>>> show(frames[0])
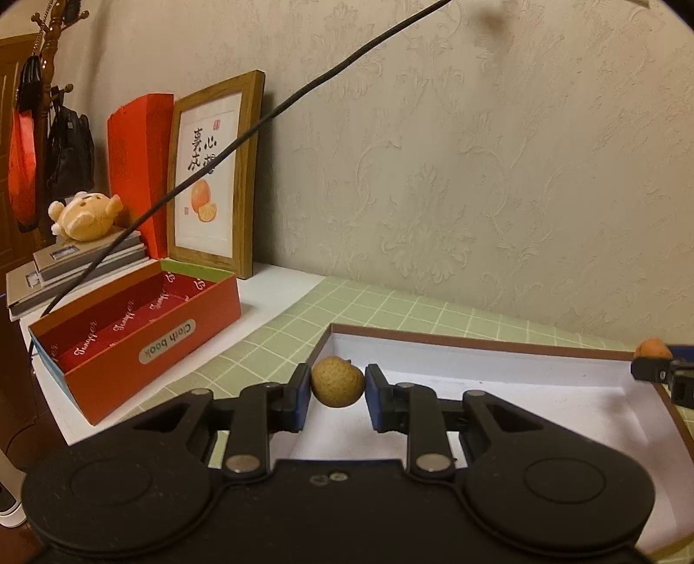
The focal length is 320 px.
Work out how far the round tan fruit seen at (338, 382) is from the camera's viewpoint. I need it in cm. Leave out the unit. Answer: 13.3
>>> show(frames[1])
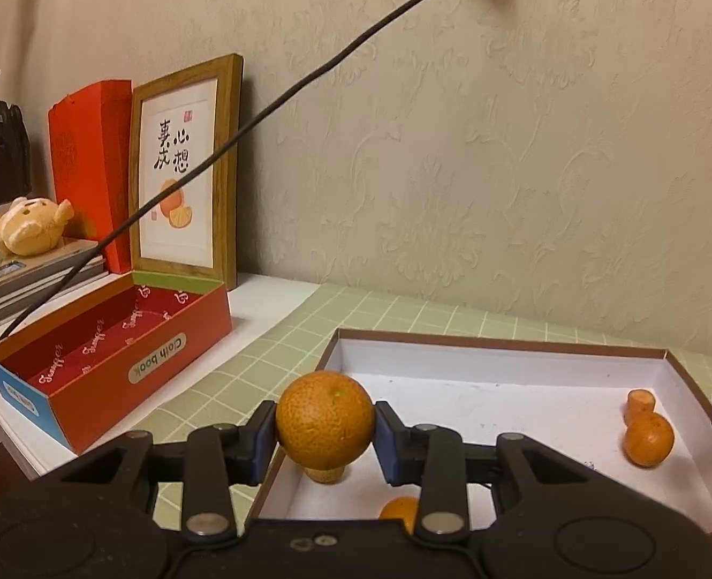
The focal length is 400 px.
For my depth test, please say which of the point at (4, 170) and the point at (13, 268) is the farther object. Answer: point at (4, 170)
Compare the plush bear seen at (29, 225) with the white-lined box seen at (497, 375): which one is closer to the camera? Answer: white-lined box
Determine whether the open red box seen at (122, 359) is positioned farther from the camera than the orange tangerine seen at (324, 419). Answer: yes
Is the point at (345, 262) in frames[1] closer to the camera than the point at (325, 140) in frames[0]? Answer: no
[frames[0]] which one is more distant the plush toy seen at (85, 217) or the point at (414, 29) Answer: plush toy seen at (85, 217)
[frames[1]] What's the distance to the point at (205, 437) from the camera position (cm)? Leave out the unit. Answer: 9.3
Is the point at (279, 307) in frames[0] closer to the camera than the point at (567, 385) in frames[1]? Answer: no
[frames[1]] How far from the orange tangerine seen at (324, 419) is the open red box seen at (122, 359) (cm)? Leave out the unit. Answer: 24.6
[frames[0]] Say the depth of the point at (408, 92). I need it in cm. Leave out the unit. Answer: 36.8
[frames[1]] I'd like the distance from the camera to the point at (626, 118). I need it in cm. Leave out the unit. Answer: 35.0
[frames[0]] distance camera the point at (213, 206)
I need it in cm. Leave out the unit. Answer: 52.4
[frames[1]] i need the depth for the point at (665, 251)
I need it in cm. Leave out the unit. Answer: 37.8
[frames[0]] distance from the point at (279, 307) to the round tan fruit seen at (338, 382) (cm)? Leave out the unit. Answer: 31.1
